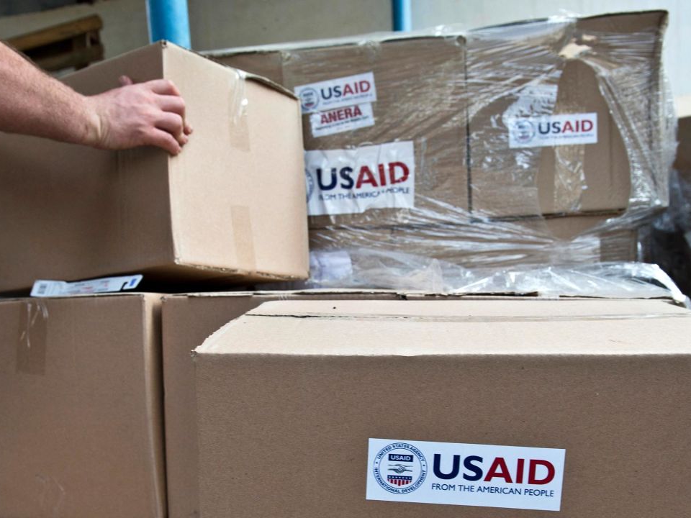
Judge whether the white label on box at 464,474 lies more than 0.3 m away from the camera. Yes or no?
yes
